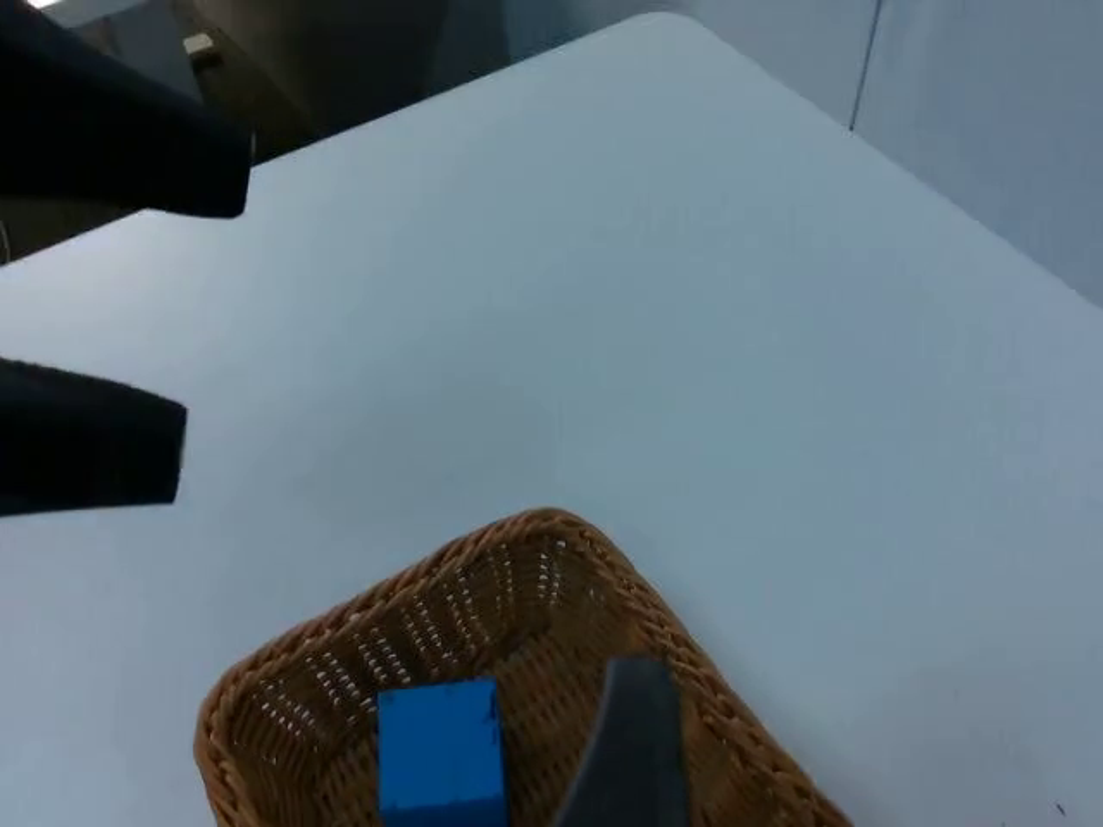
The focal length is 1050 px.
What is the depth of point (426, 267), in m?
0.677
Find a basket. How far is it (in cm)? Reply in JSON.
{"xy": [526, 602], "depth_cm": 49.6}
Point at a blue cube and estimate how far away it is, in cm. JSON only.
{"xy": [442, 776], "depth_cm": 41.2}
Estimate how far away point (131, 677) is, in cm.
50.5
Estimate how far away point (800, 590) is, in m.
0.525
